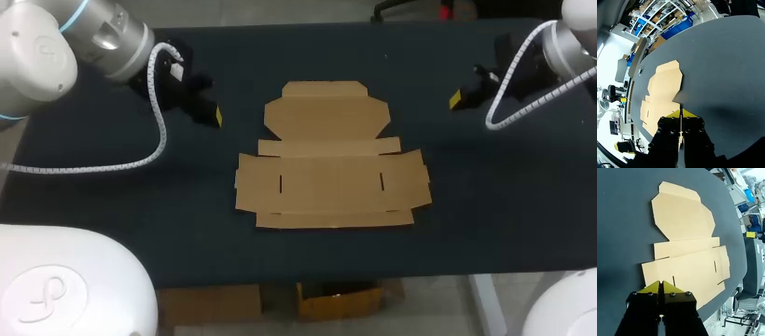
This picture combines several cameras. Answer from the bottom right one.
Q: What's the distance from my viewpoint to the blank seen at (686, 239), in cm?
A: 31.4 centimetres from the camera.
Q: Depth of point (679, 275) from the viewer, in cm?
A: Somewhere near 28.4 centimetres.
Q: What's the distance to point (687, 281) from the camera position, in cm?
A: It's roughly 30.1 centimetres from the lens.
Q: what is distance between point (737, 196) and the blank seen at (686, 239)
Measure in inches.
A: Close to 131.6 inches.
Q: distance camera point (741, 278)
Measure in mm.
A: About 620 millimetres from the camera.
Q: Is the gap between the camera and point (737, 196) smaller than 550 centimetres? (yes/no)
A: Yes.
